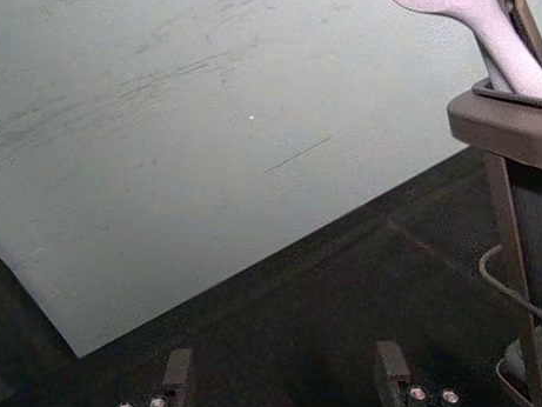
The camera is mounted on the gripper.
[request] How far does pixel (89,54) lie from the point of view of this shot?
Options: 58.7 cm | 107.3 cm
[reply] 58.7 cm
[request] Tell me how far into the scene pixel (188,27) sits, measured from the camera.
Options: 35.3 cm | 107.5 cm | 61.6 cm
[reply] 61.6 cm
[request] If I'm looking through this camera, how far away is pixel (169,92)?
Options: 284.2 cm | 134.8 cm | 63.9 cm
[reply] 63.9 cm
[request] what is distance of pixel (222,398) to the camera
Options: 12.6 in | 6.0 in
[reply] 12.6 in
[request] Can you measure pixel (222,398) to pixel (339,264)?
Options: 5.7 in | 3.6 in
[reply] 5.7 in
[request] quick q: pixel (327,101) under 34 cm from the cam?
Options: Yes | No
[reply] No
